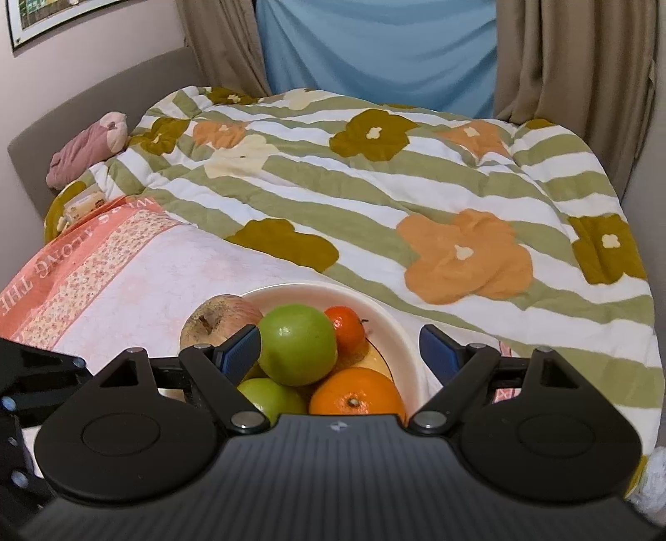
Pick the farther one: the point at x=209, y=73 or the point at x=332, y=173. The point at x=209, y=73, by depth.
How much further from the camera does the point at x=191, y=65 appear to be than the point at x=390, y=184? 60.9 cm farther.
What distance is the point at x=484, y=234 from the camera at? Maybe 57.7 cm.
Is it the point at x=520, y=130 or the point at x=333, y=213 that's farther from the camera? The point at x=520, y=130, by depth.
